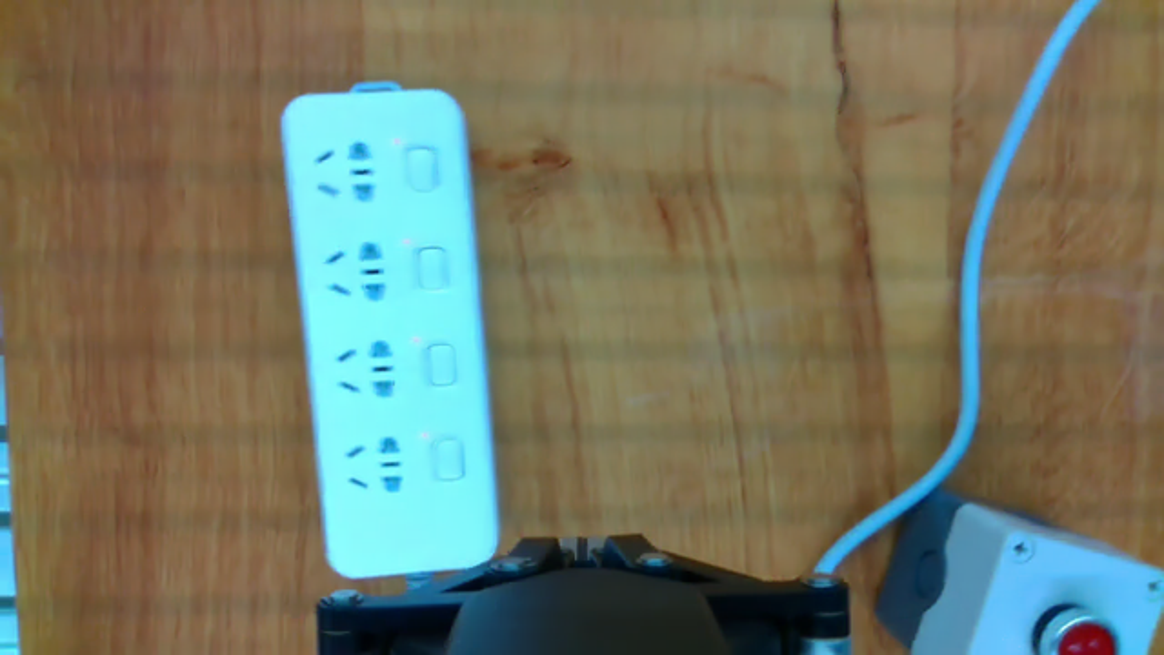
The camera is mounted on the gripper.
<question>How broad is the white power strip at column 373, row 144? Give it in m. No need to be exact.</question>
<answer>0.07 m</answer>
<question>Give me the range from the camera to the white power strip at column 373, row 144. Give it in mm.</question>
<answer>347 mm</answer>
